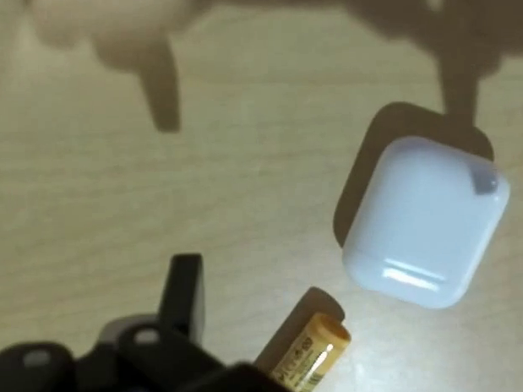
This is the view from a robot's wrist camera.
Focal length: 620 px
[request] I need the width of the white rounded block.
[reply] 4.3 cm
